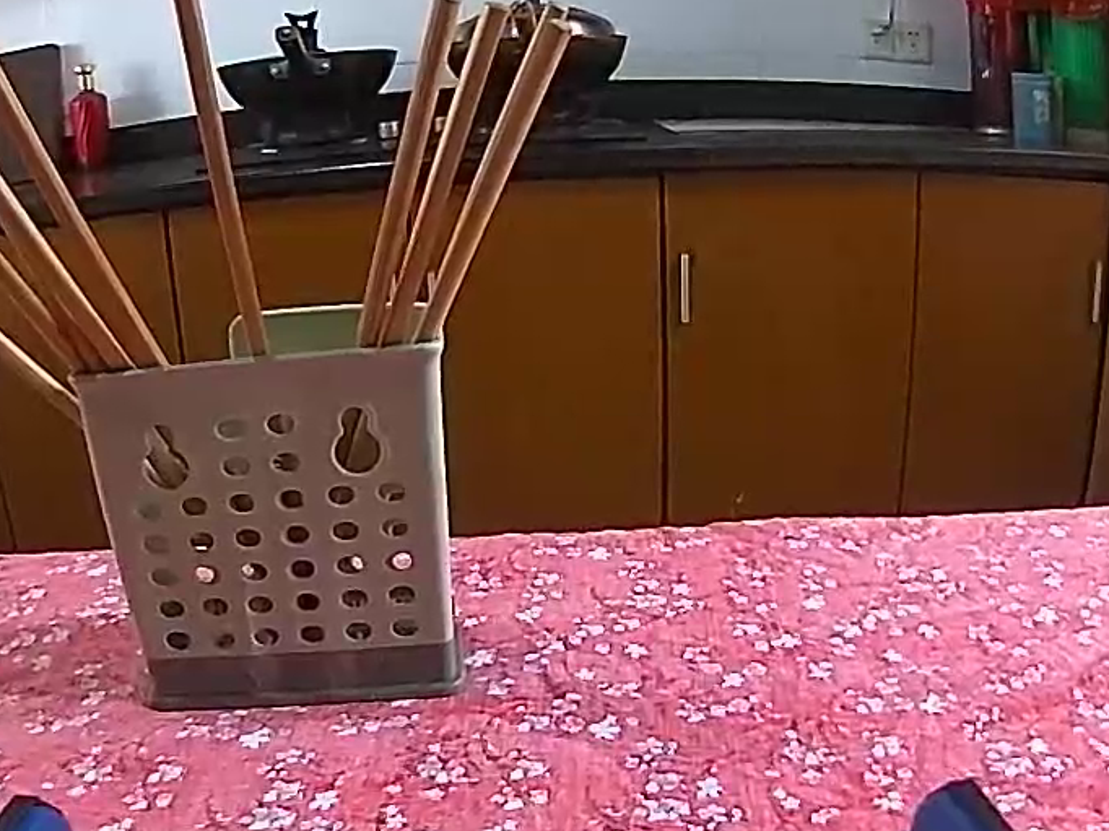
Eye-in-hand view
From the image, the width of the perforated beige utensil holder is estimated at 12.6 cm.
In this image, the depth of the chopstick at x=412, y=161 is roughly 28.0 cm.
